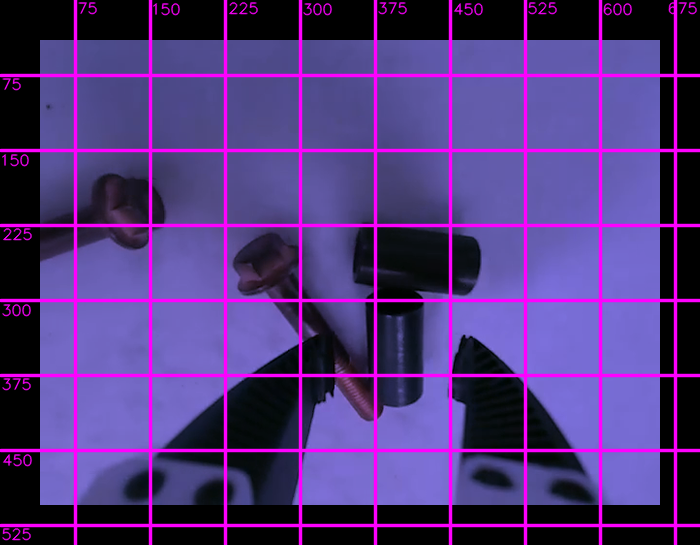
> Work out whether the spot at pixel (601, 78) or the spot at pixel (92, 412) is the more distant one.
the spot at pixel (92, 412)
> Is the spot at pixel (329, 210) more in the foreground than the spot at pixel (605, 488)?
yep
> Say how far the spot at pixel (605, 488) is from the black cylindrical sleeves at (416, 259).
~6.2 in
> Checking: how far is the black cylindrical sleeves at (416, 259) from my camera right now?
~4.9 in
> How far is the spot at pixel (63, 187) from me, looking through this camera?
~4.7 in
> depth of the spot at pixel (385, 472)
~6.9 in
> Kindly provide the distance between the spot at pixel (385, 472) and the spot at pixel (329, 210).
~4.3 in
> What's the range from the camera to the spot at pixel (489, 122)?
~4.9 in
